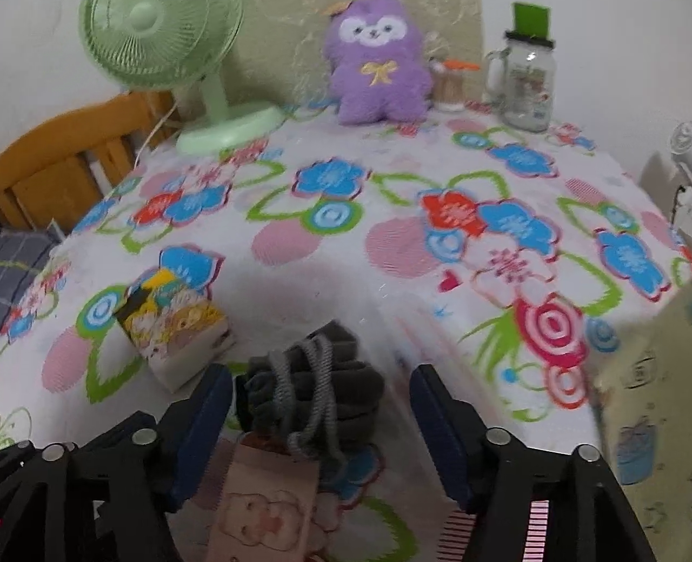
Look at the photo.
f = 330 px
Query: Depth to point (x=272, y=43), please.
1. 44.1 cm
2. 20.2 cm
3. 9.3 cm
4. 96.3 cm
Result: 1
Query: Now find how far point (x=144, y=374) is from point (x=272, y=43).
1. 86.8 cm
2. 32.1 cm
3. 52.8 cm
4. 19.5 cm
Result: 3
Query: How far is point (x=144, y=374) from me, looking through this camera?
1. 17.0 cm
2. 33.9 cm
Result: 1
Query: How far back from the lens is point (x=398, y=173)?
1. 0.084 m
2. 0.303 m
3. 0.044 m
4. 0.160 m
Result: 2
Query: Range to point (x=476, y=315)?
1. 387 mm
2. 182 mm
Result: 2
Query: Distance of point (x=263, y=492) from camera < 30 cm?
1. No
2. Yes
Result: 2
